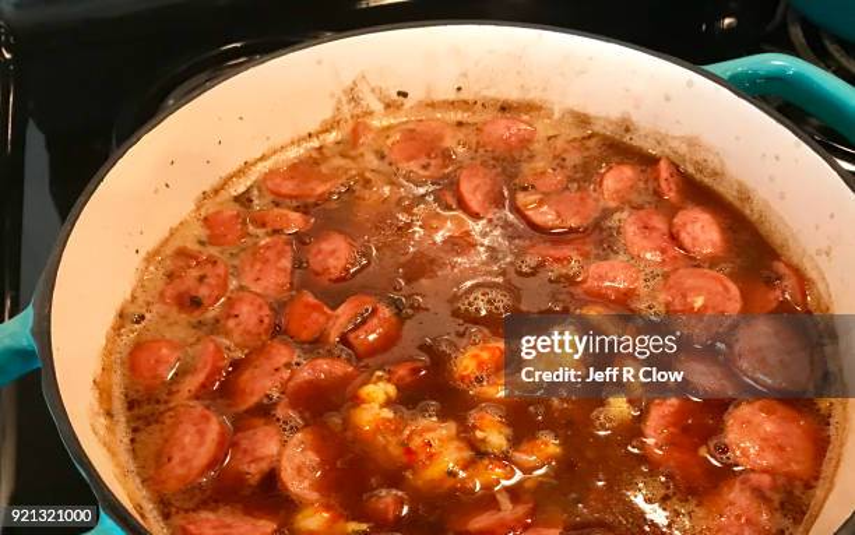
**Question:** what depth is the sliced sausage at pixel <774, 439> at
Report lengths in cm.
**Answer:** 49.2 centimeters

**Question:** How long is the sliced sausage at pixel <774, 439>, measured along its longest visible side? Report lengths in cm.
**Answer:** 3.6 centimeters

